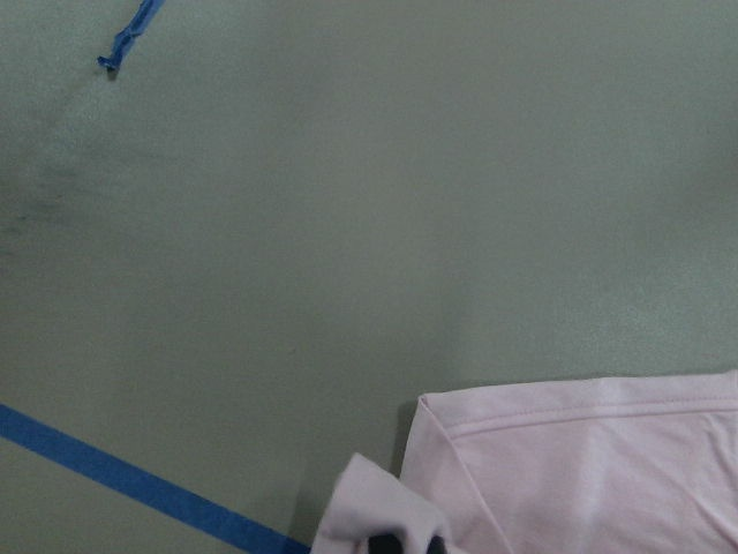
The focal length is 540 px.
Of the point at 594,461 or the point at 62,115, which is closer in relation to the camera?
the point at 594,461

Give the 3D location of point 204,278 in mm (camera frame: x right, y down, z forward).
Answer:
(-67, -1, 219)

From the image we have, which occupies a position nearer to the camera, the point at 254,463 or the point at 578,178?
the point at 254,463

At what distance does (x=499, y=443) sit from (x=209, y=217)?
0.490 ft

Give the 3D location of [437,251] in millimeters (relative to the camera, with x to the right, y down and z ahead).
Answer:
(29, -12, 229)

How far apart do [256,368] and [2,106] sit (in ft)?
0.544

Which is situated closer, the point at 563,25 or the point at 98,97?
the point at 98,97

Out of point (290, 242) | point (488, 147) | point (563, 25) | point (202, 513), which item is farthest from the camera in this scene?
point (563, 25)

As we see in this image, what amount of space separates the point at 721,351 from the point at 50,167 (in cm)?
29.5

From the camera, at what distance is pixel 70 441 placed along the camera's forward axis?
196 mm

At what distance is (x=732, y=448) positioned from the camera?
0.690ft

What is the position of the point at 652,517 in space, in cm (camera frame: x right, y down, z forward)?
(10.5, 8.8, 19.9)

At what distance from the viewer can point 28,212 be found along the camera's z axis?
0.730ft

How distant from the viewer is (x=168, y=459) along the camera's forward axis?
7.73 inches

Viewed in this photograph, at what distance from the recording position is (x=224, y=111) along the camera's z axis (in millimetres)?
244

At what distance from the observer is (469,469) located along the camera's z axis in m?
0.201

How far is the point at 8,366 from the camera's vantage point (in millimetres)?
203

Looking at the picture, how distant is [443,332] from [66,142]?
0.599 ft

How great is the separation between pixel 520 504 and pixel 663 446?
6.2 centimetres

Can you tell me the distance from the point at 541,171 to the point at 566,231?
3.1 cm

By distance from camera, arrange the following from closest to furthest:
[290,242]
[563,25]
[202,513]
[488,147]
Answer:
1. [202,513]
2. [290,242]
3. [488,147]
4. [563,25]

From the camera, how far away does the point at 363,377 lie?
8.29 inches

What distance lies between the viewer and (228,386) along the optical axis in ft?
0.676
